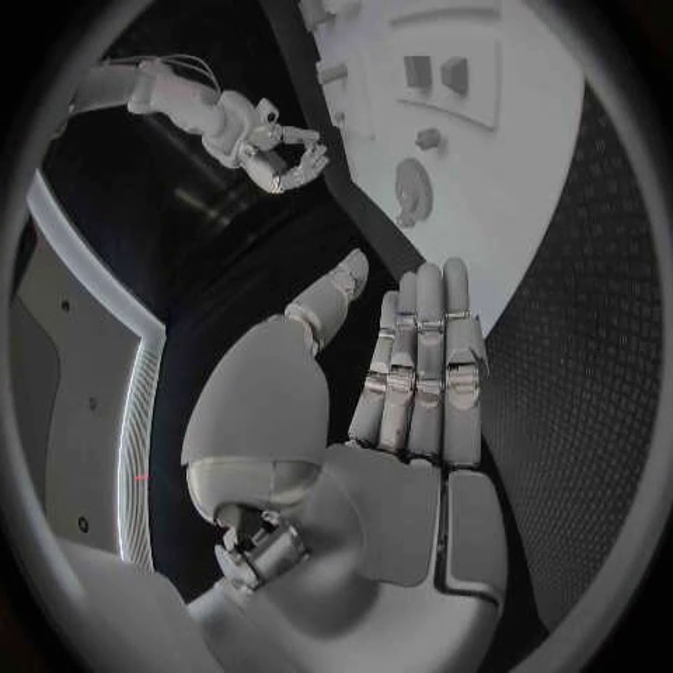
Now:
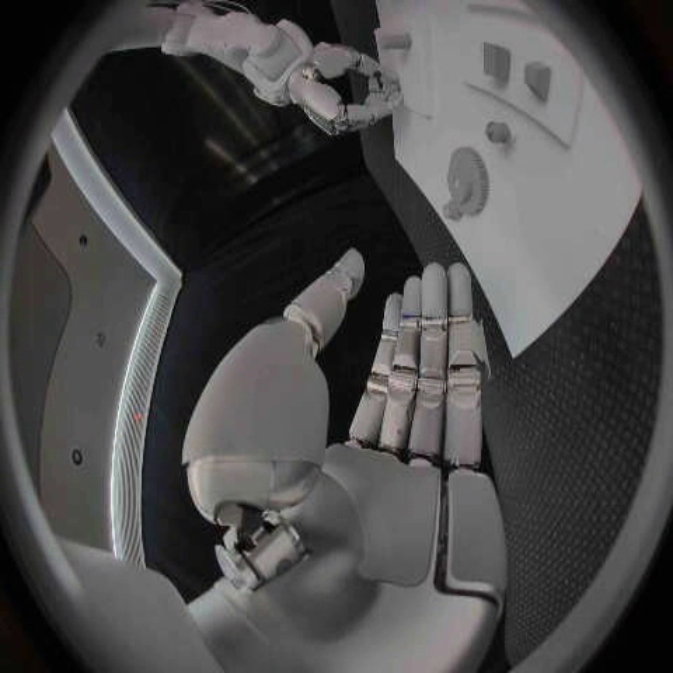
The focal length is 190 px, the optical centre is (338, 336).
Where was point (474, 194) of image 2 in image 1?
[420, 200]
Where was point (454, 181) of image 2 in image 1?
[402, 193]
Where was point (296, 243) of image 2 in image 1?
[273, 277]
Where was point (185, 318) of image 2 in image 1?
[174, 370]
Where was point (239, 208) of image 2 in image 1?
[214, 252]
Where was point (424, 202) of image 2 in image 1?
[382, 216]
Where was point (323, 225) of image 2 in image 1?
[297, 254]
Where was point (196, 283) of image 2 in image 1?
[181, 334]
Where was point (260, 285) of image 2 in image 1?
[243, 325]
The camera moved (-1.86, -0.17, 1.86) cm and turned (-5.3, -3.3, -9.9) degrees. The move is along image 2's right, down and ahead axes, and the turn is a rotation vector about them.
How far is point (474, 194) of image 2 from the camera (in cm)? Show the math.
Same point in image 1: (420, 200)
Lens distortion: too large to triangulate
Depth ~ 14.4 cm
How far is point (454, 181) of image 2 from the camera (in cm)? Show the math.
Same point in image 1: (402, 193)
Lens distortion: too large to triangulate
Depth ~ 16.1 cm
